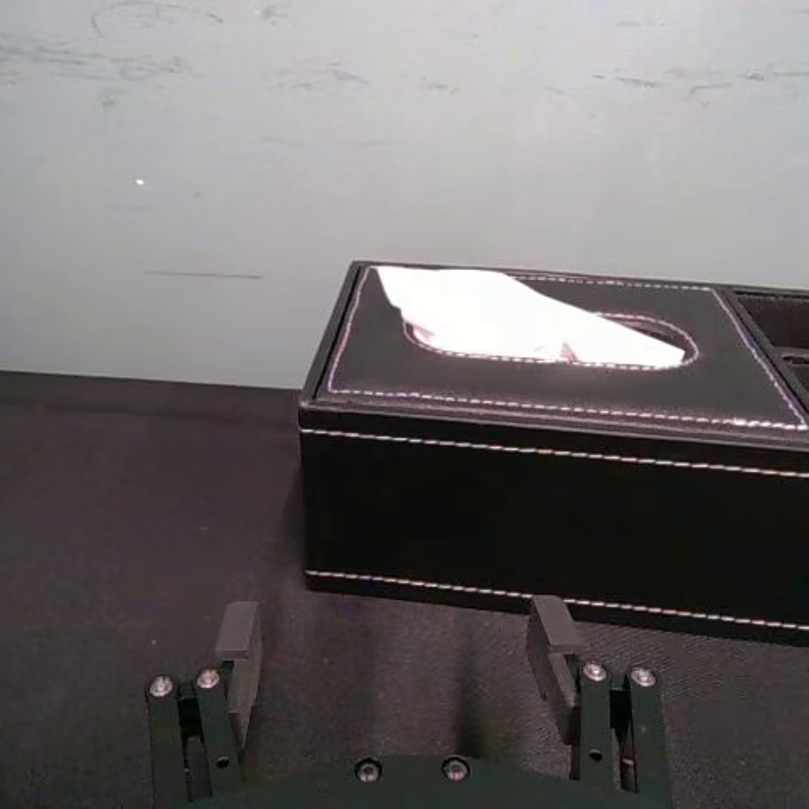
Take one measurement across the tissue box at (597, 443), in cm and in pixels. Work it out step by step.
True span ≈ 15.0 cm
Edge pixels: (585, 616), (610, 278)
Apparent span = √((610 − 585)² + (616 − 278)²) = 339 px
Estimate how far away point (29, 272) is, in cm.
67.6
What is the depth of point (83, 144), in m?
0.592
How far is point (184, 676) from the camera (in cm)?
24.7
